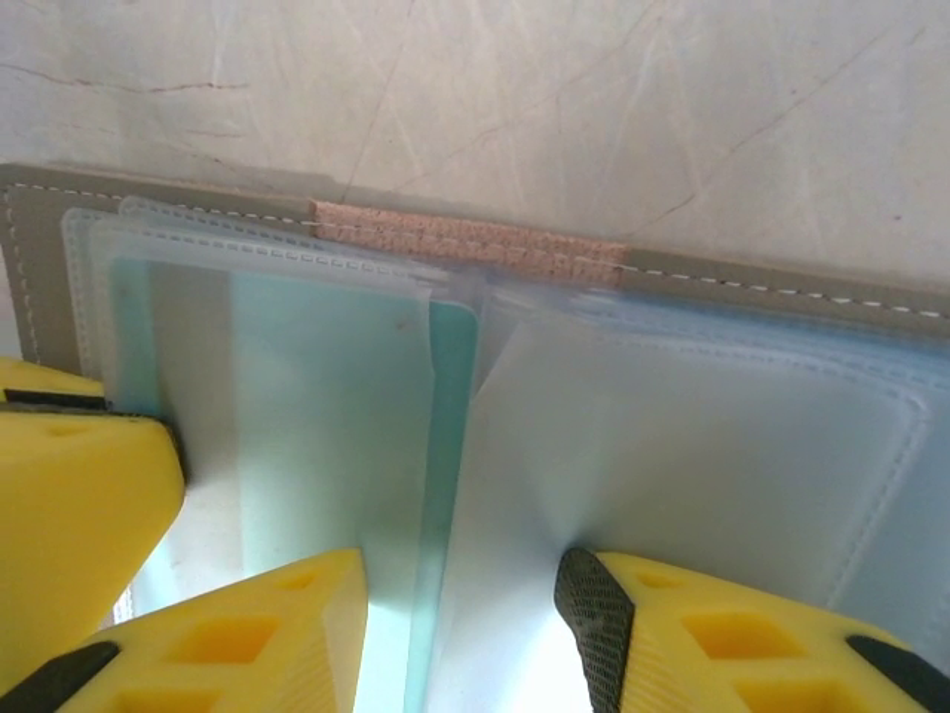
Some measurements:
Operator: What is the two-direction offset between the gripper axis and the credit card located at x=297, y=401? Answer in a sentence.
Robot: The in-plane displacement from the gripper axis to the credit card located at x=297, y=401 amounts to 2.7 cm left and 2.8 cm up.
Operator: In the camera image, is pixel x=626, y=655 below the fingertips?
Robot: Yes.
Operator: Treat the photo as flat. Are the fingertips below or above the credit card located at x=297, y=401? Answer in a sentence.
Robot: The fingertips appear below the credit card located at x=297, y=401 in the photo.
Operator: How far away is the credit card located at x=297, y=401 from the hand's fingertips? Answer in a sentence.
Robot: The gap between the jaw tips and the credit card located at x=297, y=401 is about 4.0 cm.
